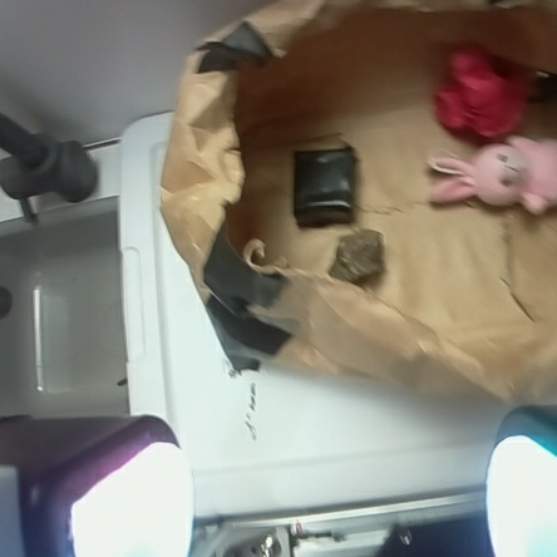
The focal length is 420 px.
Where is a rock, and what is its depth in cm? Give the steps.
Location: (356, 255)
Opposite edges: (335, 257), (383, 257)
Apparent span = 383 - 335 = 48 px
Actual span ~ 3.0 cm
Depth = focal length * actual span / apparent span = 420 * 3.0 / 48 = 26.2 cm
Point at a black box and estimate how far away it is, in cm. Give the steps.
Location: (325, 185)
Opposite edges: (324, 148), (324, 226)
Apparent span = 226 - 148 = 78 px
Actual span ~ 5.2 cm
Depth = focal length * actual span / apparent span = 420 * 5.2 / 78 = 28.0 cm
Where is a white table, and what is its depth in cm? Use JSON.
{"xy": [359, 423], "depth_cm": 26.8}
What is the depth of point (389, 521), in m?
0.256
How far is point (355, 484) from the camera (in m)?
0.262
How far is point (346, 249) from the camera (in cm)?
25.8
